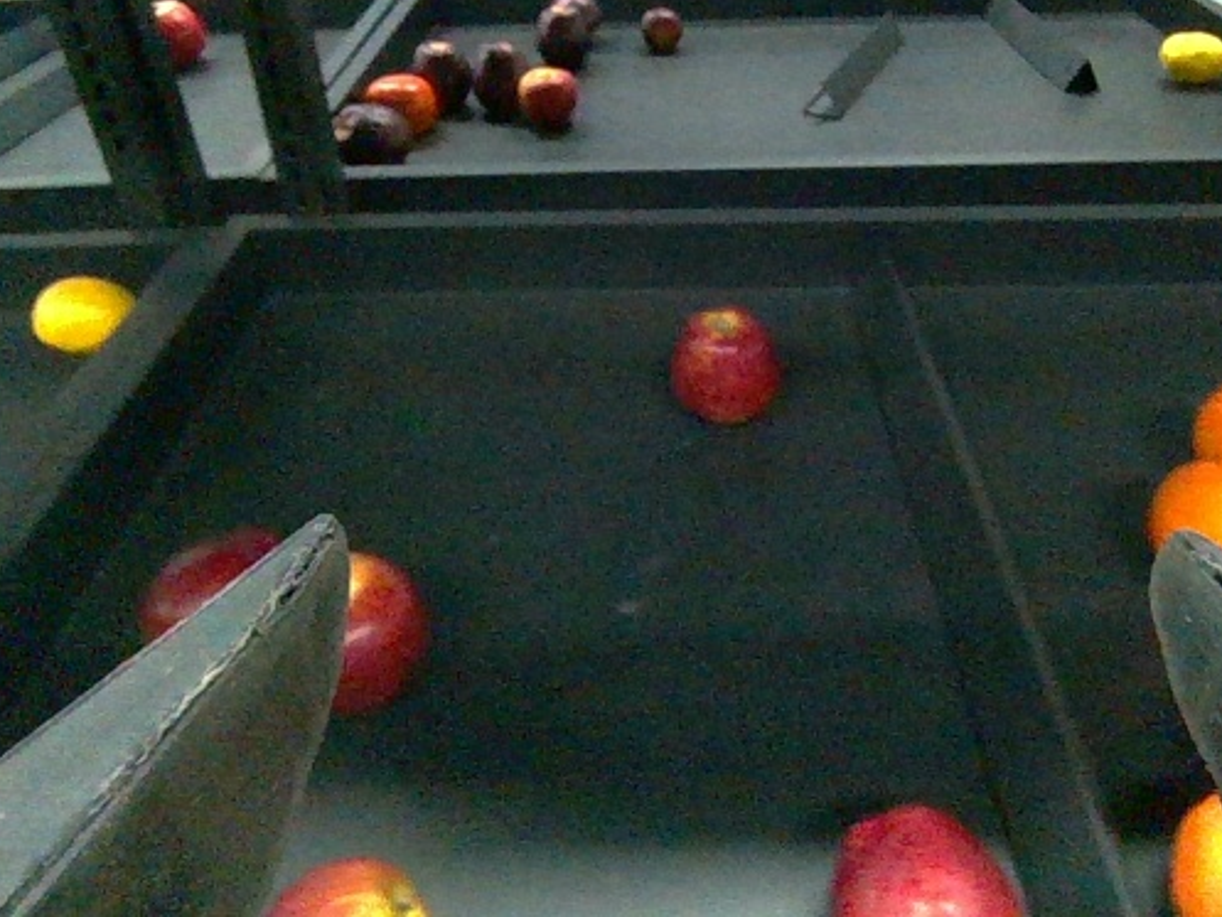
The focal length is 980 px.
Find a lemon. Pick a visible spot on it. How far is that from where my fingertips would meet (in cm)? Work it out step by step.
Where the fingertips would meet: pixel (746, 559), depth ≈ 10.0 cm
Lemon: pixel (74, 313), depth ≈ 83.3 cm
Forward = object depth − fingertip depth = 83.3 − 10.0 = 73.3 cm
Right of the fingertips ≈ -51.7 cm
Down from the fingertips ≈ -4.4 cm
Total distance = √(forward² + right² + down²) = √(73.3² + (-51.7)² + (-4.4)²) = 89.8 cm
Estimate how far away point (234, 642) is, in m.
0.077
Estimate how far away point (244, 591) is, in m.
0.083
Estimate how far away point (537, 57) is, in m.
1.490
